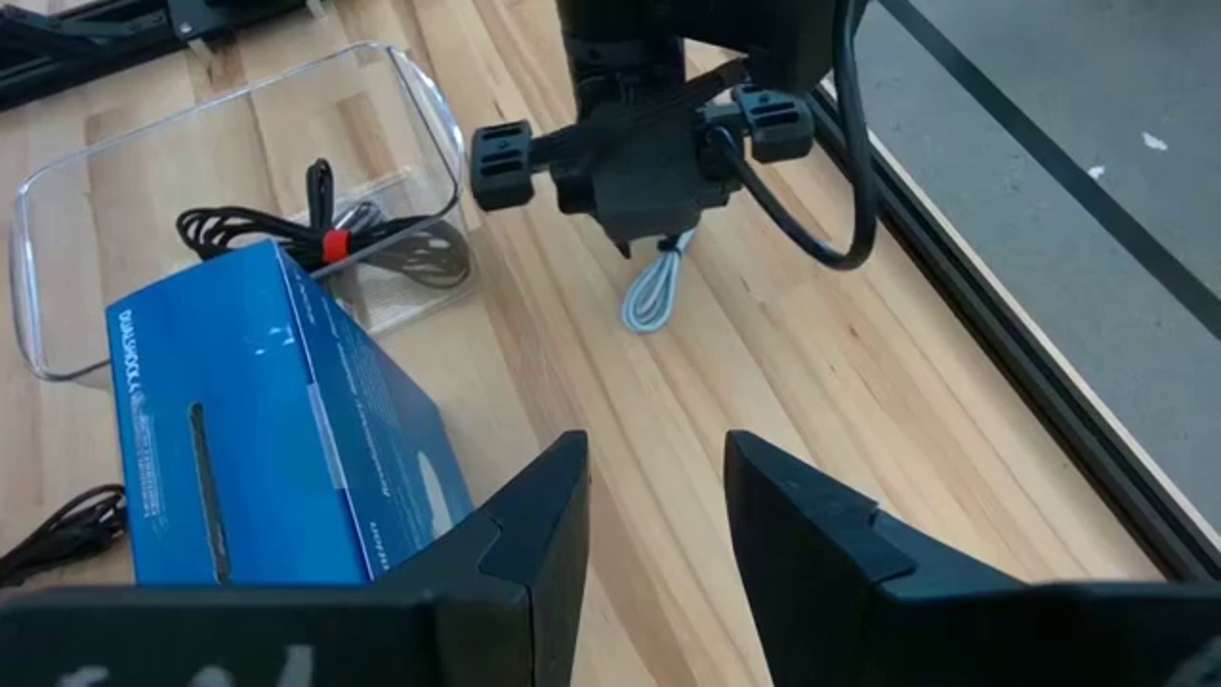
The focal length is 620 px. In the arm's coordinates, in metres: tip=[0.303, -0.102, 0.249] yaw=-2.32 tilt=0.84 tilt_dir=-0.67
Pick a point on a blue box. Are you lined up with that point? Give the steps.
Blue box: pixel (294, 476)
Spot straight below the gripper: (665, 597)
Gap right in the image ≈ -0.110 m
Gap up in the image ≈ 0.017 m
Image right, in the arm's axes = (cos(yaw), sin(yaw)) = (cos(-2.32), sin(-2.32)) = (-0.681, -0.732)
Image up, in the arm's axes = (-sin(yaw), cos(yaw)) = (0.732, -0.681)
Move = gap right · image right + gap up · image up = -0.110 · (-0.681, -0.732) + 0.017 · (0.732, -0.681) = (0.087, 0.069) m
New position = tip + move = (0.303, -0.102) + (0.087, 0.069) = (0.390, -0.033) m
Length of the move = √(0.087² + 0.069²) = 0.111 m
Lined up (within 0.02 m)? 0.111 ≥ 0.02, so no
